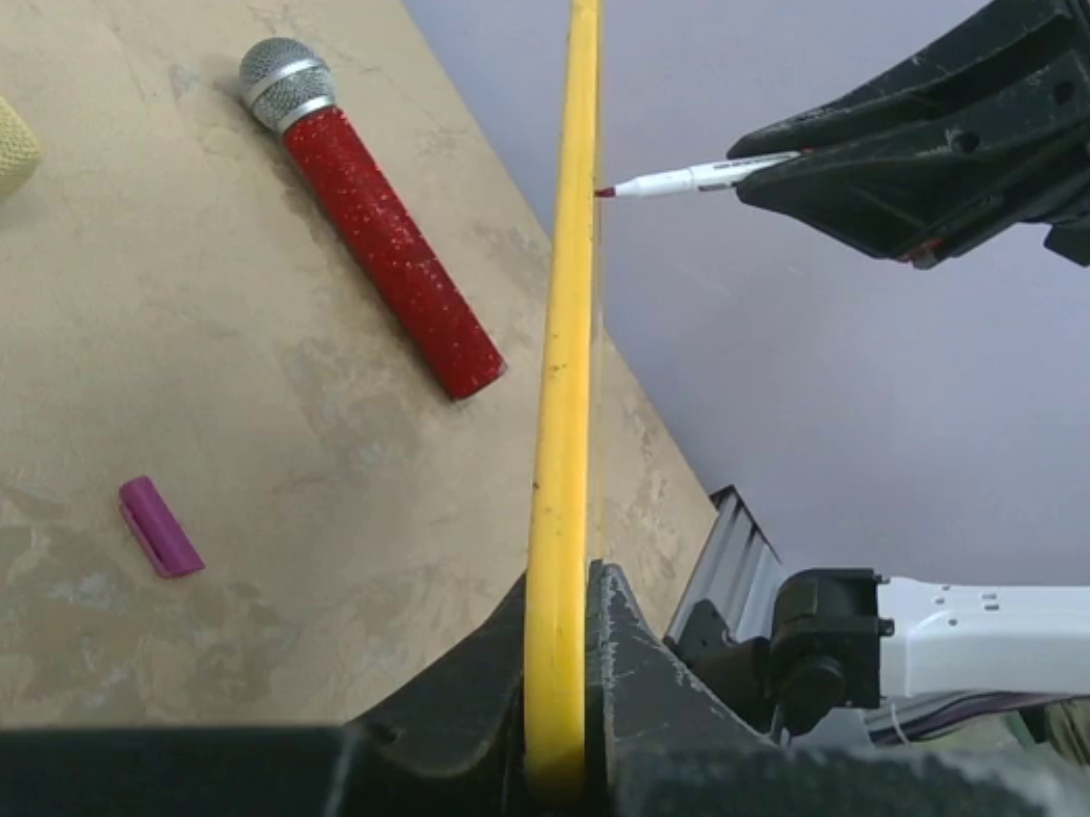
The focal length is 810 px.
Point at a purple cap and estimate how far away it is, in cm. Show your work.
Pixel: (150, 520)
Opposite edges: (127, 482), (184, 574)
Apparent size = sqrt((184 - 127)^2 + (574 - 482)^2) = 108 px
Actual size: about 4.1 cm
Depth = focal length * actual size / apparent size = 810 * 4.1 / 108 = 30.7 cm
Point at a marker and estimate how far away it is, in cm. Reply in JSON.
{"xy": [724, 175], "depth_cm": 30.4}
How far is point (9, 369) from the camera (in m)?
0.292
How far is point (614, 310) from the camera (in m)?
0.794
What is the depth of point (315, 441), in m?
0.401
